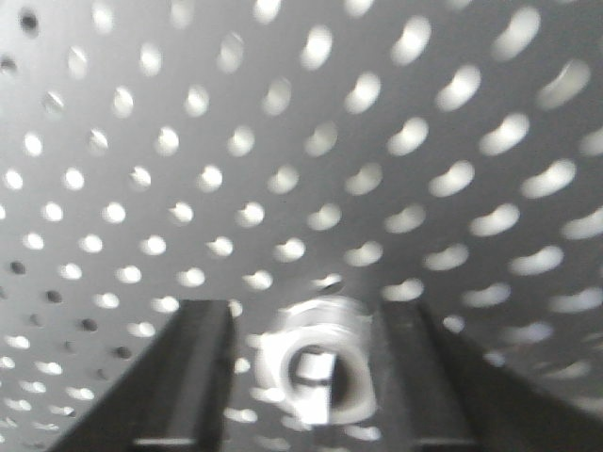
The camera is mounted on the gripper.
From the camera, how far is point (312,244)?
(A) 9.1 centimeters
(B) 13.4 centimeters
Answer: B
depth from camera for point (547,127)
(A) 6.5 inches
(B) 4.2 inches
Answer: B
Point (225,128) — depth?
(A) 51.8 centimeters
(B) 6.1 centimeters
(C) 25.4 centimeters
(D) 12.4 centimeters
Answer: D
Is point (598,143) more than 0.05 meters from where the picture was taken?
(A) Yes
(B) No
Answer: A
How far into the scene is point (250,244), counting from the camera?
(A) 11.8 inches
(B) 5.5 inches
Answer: B
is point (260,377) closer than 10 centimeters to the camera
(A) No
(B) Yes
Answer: A
